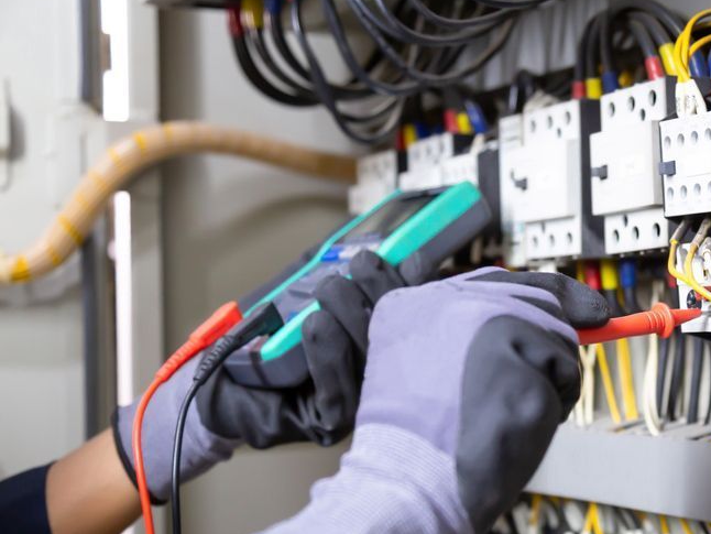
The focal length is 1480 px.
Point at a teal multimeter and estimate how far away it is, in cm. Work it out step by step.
Pixel: (376, 232)
Opposite edges: (229, 371), (473, 186)
Apparent size = √((473 − 229)² + (371 − 186)²) = 306 px
Physical size ≈ 19.5 cm
Depth = focal length × physical size / apparent size = 1480 × 19.5 / 306 = 94.3 cm
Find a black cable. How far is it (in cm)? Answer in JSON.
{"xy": [201, 376], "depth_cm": 82.6}
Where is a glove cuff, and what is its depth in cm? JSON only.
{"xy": [373, 530], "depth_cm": 64.5}
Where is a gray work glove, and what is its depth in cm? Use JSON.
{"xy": [437, 437], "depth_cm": 66.9}
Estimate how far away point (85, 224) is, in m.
1.124
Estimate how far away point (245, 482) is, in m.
1.229
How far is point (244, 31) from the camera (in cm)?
112.0
